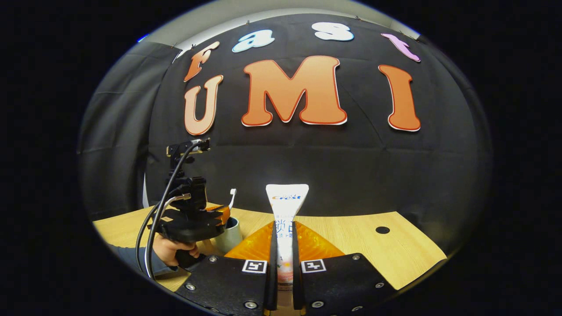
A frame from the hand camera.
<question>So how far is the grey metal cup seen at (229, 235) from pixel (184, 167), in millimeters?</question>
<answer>Around 574 millimeters.</answer>
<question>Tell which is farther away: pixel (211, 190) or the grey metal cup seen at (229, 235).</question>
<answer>Pixel (211, 190) is further.</answer>
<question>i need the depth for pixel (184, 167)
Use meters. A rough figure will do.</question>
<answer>That's 0.62 meters.</answer>
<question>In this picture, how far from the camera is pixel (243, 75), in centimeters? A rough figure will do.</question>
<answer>44 centimeters.</answer>
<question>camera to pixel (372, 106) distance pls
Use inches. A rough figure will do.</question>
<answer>Approximately 13 inches.</answer>
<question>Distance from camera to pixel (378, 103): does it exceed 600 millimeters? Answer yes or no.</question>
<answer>no</answer>
